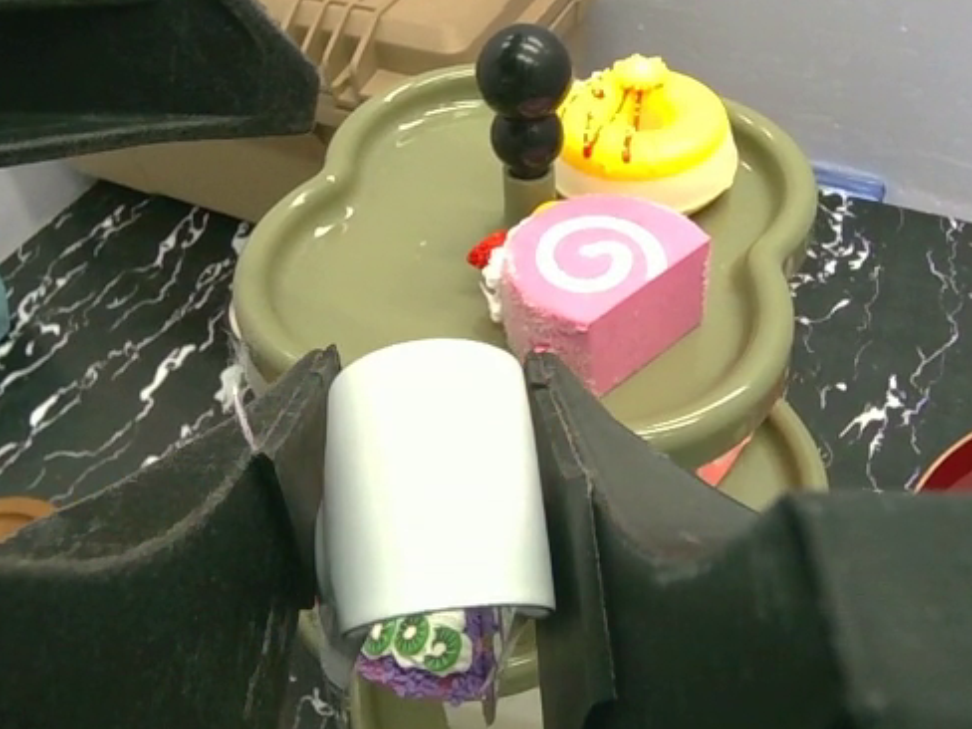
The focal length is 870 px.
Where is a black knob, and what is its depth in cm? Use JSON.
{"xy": [522, 70], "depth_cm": 25.1}
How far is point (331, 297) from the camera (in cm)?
29.0
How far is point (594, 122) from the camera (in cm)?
30.2
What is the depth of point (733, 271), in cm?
27.9
